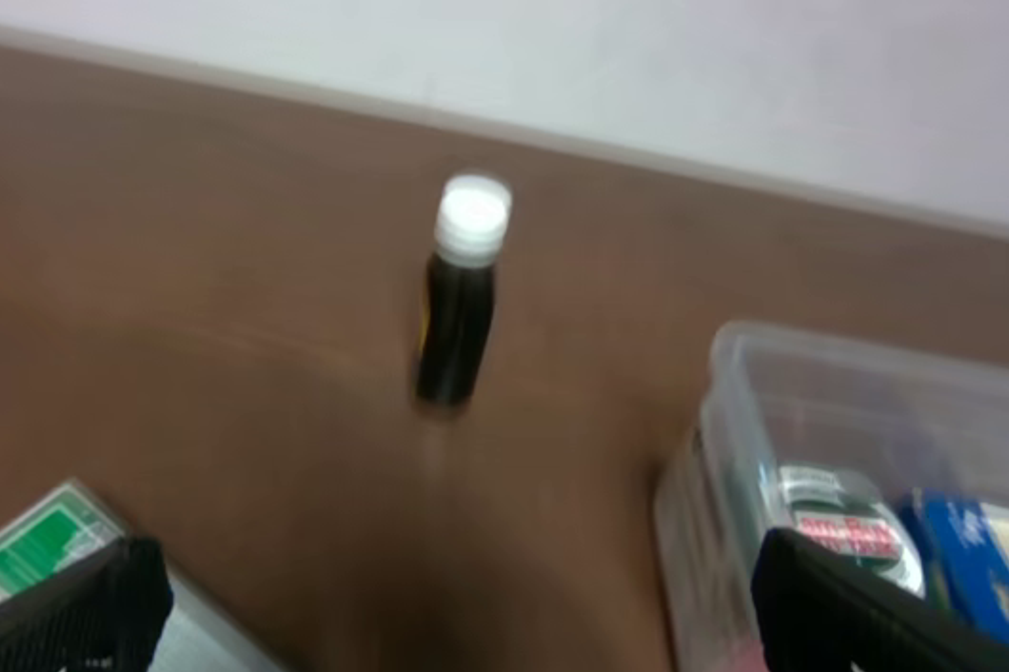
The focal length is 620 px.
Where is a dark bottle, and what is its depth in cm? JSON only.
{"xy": [473, 212], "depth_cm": 25.5}
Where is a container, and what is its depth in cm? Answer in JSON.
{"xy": [912, 419], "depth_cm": 25.8}
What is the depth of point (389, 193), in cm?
47.8
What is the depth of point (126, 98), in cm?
53.1
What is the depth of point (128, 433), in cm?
28.4
